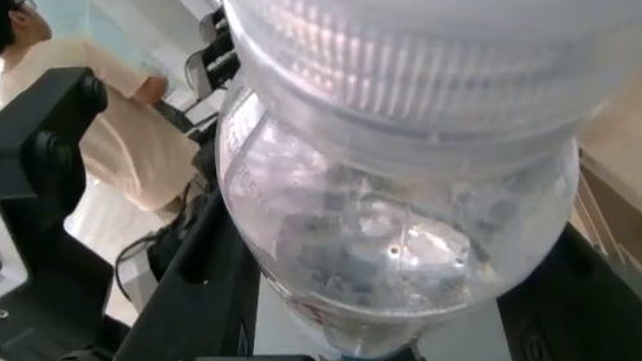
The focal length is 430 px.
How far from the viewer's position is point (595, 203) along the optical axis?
1006 millimetres

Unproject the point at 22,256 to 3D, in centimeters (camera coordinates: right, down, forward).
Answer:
(-14.2, 3.6, 20.6)

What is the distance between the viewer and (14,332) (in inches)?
9.56

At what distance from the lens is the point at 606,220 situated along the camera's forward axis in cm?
103.3

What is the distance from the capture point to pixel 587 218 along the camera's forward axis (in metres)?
1.053

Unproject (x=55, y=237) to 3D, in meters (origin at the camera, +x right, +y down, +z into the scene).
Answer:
(-0.145, 0.031, 0.235)

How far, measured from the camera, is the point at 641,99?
2.307 feet

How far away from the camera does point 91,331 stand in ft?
0.846

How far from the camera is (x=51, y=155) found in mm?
175

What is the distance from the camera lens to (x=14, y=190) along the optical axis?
0.173 m

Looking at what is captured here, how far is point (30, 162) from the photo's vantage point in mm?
170

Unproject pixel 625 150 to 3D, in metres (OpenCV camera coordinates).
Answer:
(0.489, -0.048, 0.668)
